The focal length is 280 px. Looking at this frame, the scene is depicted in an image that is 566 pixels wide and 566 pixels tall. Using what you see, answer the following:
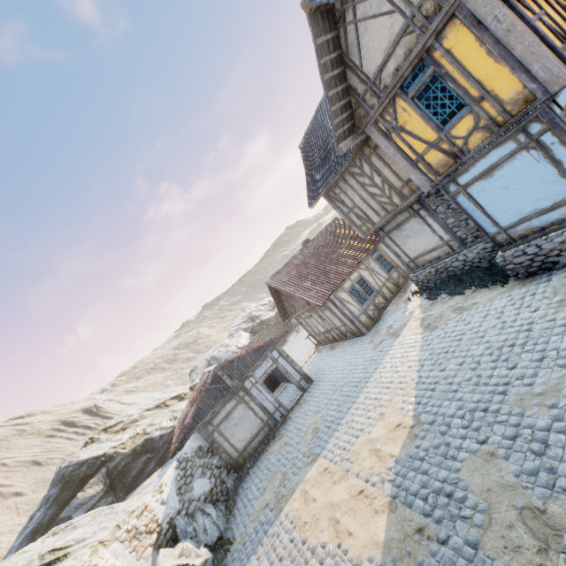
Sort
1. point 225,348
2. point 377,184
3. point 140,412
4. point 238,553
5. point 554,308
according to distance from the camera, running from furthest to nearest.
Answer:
1. point 225,348
2. point 140,412
3. point 377,184
4. point 238,553
5. point 554,308

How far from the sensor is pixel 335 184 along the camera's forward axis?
13.0 m

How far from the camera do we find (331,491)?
8000 mm

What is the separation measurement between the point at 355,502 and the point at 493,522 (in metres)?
3.35

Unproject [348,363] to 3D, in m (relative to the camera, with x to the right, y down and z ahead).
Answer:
(3.33, 4.04, 14.30)

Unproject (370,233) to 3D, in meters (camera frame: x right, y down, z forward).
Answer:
(4.16, -2.38, 13.51)

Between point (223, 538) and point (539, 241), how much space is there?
45.9 ft

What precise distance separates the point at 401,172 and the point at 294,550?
12.3 meters

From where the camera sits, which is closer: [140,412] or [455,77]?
[455,77]

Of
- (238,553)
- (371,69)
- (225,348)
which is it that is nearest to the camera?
(371,69)

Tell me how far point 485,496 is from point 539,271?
676 centimetres

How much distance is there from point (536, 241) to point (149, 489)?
20662mm

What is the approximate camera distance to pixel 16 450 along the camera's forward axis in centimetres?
4141

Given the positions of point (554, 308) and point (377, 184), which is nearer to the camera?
point (554, 308)

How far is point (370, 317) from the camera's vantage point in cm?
1584

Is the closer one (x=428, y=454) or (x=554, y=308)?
(x=428, y=454)

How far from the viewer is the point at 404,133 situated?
8836 millimetres

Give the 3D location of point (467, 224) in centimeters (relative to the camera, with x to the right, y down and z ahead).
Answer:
(706, -225, 1083)

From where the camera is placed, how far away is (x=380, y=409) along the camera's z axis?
922 centimetres

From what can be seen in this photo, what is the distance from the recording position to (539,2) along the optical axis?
22.2ft

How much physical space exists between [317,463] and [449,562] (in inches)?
214

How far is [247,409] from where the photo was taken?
14516 mm

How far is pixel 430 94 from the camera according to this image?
775cm
